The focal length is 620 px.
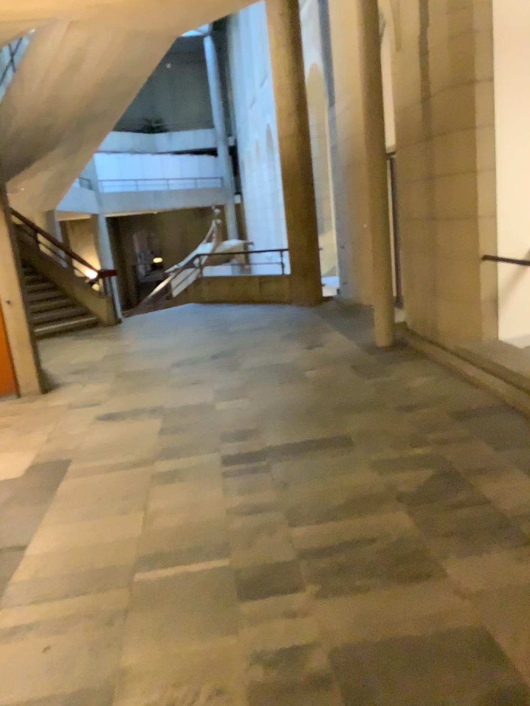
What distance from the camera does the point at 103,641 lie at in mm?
2432

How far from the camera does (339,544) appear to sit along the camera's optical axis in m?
2.95

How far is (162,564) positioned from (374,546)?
1.00m

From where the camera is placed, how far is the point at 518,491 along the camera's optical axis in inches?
129

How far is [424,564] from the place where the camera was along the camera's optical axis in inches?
107

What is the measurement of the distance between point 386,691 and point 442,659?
251 millimetres

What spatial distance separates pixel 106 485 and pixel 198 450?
710mm

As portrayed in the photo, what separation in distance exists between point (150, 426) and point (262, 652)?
2888mm

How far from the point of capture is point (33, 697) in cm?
217

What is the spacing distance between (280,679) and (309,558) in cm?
76

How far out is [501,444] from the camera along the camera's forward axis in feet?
12.9

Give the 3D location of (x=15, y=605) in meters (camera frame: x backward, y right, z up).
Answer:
(-2.74, -1.11, -1.12)

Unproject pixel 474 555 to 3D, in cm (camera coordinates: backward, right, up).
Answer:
(-273, 92, -89)

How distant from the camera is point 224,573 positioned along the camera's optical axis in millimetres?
2810

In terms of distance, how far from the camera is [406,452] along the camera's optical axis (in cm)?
395

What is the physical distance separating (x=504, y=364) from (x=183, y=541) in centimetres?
309

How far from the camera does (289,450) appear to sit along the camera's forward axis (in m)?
4.18

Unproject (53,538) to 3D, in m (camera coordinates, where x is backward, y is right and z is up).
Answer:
(-3.31, -1.13, -0.99)
